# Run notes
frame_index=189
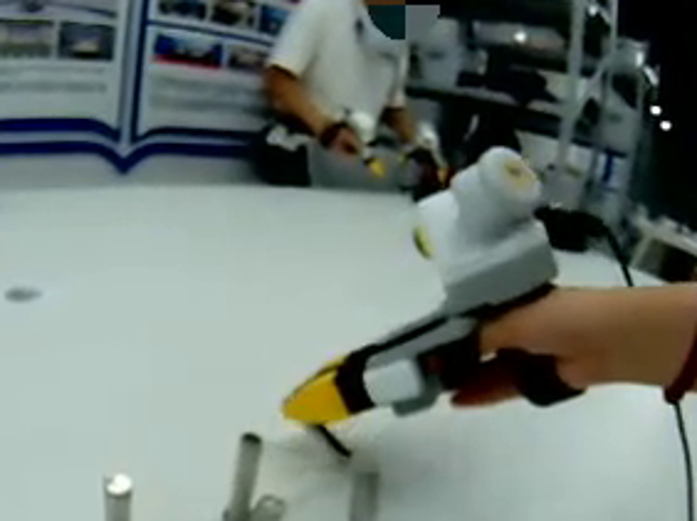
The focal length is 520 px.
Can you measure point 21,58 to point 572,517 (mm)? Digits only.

2266

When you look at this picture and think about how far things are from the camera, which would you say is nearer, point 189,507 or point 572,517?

point 189,507

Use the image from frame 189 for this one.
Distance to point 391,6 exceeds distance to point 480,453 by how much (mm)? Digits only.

1089

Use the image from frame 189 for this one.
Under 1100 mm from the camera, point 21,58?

No

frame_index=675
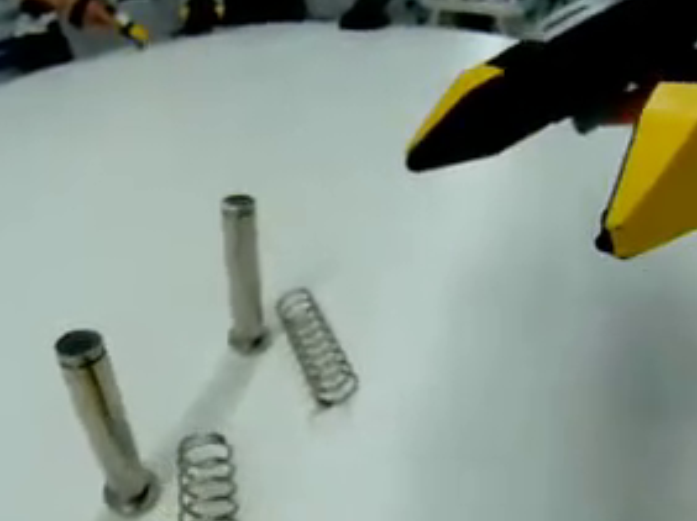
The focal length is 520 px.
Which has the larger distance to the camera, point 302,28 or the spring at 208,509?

point 302,28

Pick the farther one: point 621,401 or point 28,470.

point 621,401

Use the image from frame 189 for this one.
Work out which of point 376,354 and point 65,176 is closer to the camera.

point 376,354

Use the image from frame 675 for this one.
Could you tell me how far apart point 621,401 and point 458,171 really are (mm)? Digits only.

222

